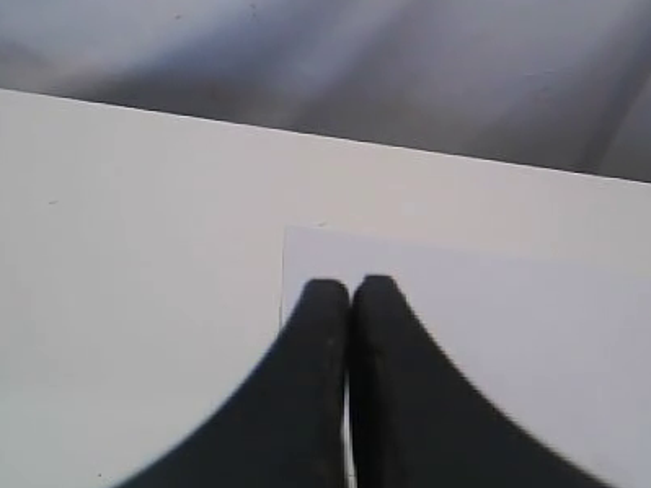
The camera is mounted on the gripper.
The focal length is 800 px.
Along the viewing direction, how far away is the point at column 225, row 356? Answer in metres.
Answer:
0.508 m.
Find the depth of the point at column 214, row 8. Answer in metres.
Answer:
0.865 m.
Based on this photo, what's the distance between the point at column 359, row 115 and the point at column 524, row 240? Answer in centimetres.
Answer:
34.7 cm.
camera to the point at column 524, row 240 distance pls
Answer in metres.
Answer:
0.670 m.
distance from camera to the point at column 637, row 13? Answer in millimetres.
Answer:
850 mm.
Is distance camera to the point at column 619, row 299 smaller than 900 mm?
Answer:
Yep.
